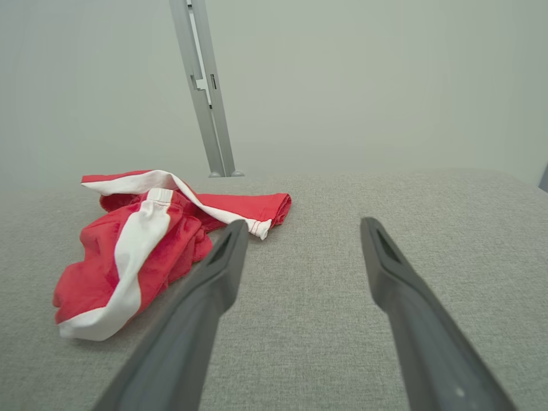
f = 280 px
> So how far away from us is the garment at (145, 245) in this picture? Roughly is fine.
22cm
> What's the depth to the spot at (293, 45)? Roughly is fine.
66cm
> please estimate depth for the spot at (241, 103)
Roughly is fine.
75cm
> In terms of distance from the camera, by what margin does the spot at (78, 224) exceed the spot at (64, 279)? Roughly is fine.
16cm
> Between the garment at (145, 245) and the spot at (78, 224), how far is it? Roughly is fine.
23cm
> The spot at (83, 224) nearer to the lens than the spot at (262, 63)?
yes
